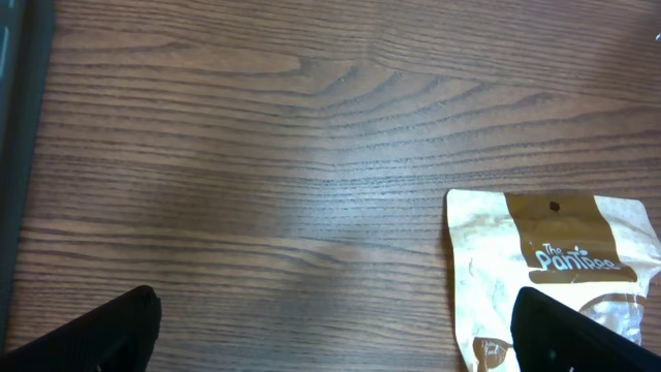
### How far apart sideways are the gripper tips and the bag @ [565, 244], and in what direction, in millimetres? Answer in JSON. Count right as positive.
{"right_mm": 158}

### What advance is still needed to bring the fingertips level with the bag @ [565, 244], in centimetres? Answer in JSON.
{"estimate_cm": 11.4}

